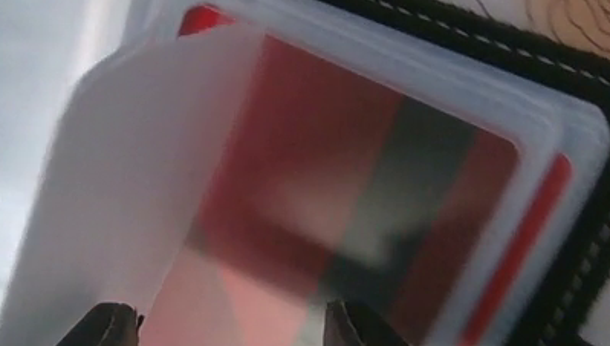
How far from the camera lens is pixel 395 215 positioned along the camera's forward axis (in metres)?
0.100

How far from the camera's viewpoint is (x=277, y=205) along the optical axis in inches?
4.13

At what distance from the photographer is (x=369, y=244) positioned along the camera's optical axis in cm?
10.2

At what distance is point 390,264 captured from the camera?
0.337 ft

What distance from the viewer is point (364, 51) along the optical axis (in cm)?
9.5

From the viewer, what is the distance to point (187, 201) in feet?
0.350

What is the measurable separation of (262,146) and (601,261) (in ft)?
0.173

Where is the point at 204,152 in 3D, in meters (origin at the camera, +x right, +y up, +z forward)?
(-0.016, 0.003, 0.103)

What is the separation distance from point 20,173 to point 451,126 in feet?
0.254

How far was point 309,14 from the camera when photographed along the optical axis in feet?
0.323

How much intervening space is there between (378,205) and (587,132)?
30 millimetres

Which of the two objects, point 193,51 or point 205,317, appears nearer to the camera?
point 193,51

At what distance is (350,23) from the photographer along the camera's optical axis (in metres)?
0.099

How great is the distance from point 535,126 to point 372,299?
0.035m

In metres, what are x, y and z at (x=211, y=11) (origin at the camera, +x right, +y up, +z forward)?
(-0.015, 0.026, 0.102)

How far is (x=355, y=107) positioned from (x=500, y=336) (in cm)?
4.1

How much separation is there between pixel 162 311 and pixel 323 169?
0.041 m

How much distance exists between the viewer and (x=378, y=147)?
97 mm

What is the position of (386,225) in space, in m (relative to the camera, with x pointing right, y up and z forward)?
(0.012, -0.008, 0.101)
